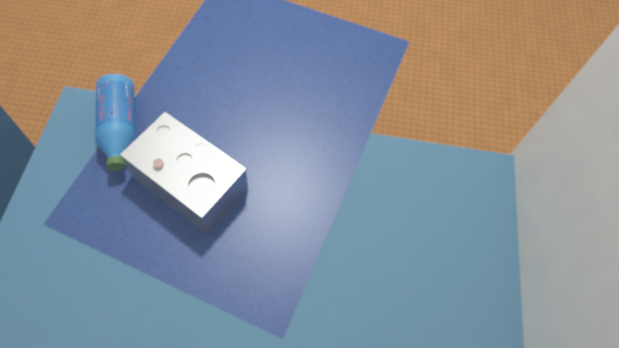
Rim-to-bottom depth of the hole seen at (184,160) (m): 0.006
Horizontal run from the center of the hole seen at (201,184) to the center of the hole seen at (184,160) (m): 0.055
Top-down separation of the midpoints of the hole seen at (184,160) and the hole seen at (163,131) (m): 0.069
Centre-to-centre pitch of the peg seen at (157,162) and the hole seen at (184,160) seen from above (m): 0.042
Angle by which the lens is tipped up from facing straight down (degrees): 27
